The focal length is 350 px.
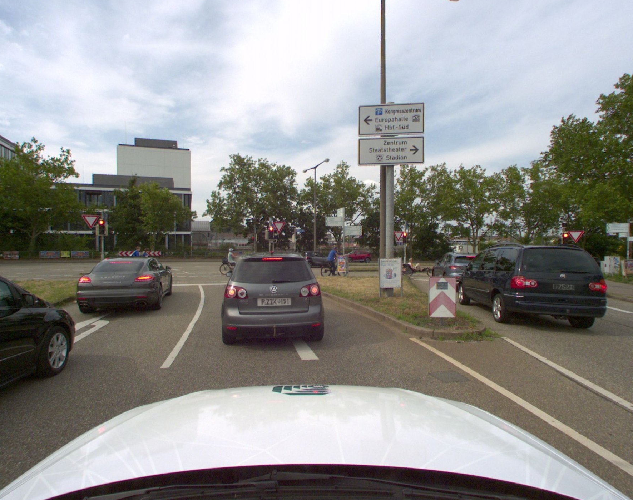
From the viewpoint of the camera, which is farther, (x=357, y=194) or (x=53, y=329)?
(x=357, y=194)

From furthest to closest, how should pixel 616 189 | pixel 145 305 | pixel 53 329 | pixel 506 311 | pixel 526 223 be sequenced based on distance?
pixel 526 223
pixel 616 189
pixel 145 305
pixel 506 311
pixel 53 329

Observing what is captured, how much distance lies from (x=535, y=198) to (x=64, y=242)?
66141 millimetres

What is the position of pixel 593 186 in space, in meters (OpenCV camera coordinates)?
(27.53, -6.29, 36.49)

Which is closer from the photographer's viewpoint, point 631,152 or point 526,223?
point 631,152

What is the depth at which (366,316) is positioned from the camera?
820cm

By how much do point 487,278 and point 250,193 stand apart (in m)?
36.6

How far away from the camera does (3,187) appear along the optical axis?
3168 cm

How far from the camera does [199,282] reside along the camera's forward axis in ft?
55.6

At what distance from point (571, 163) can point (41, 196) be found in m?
54.6

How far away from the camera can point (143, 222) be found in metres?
41.2

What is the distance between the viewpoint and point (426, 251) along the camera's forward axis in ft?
185

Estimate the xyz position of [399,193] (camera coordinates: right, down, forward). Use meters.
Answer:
(12.33, -8.43, 53.23)

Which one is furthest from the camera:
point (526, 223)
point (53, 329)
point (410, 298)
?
point (526, 223)

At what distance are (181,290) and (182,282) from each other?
3.60m

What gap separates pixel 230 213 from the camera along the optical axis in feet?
140

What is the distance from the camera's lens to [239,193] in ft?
140

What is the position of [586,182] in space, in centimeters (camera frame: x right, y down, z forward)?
(2692, -667, 3660)

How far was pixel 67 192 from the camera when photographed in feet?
114

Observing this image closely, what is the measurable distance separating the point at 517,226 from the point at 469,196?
637 inches

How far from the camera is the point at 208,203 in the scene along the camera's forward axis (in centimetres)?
4286

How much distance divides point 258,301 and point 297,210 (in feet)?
149
